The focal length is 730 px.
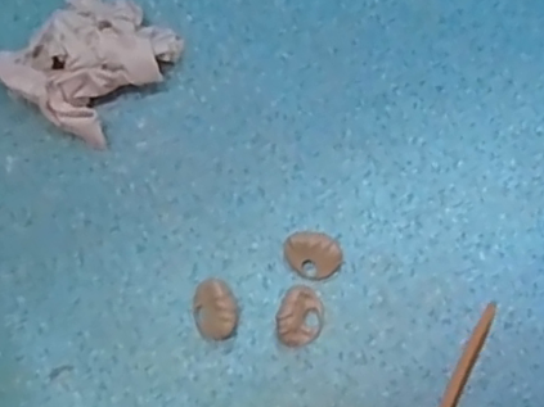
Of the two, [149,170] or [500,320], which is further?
[149,170]

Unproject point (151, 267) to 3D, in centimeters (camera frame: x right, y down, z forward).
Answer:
(-5.0, 2.7, 32.6)

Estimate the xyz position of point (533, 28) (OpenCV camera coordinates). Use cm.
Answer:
(12.2, -8.2, 32.3)

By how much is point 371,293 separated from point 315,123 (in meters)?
0.080

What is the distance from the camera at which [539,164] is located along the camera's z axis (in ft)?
1.022

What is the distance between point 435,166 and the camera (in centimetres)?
31.8

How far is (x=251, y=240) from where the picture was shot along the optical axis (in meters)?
0.322

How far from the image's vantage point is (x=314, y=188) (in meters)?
0.323

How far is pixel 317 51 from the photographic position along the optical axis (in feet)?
1.096

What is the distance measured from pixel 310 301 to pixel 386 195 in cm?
5.6

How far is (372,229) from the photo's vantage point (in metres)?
0.316

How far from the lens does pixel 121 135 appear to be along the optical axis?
33.8 centimetres

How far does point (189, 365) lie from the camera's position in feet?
1.035

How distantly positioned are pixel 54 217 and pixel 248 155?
3.43 inches

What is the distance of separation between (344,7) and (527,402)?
194 mm

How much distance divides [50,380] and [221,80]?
0.475 ft

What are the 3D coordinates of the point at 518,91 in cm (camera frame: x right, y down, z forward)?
(11.3, -5.1, 31.8)

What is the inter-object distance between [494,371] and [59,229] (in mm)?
195

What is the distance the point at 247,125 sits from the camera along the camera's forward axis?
33.2cm
